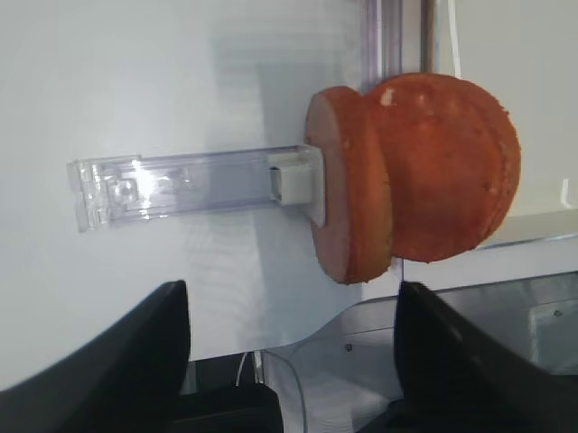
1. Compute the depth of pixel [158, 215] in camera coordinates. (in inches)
10.0
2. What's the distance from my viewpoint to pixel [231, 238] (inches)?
10.4
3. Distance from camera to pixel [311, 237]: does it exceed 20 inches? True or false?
False.
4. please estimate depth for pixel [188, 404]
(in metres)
0.288
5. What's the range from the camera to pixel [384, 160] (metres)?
0.172
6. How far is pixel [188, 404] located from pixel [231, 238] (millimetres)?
116
